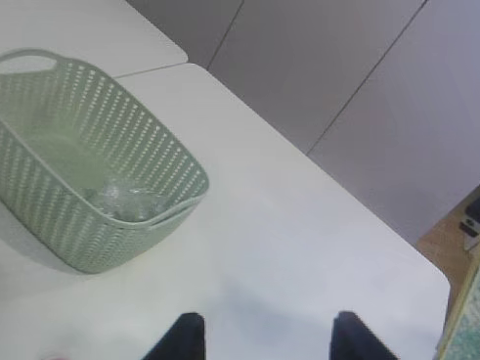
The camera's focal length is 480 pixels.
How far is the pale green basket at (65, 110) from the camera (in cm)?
49.7
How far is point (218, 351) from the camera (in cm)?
46.7
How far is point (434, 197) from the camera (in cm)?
134.0
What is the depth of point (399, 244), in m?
0.81
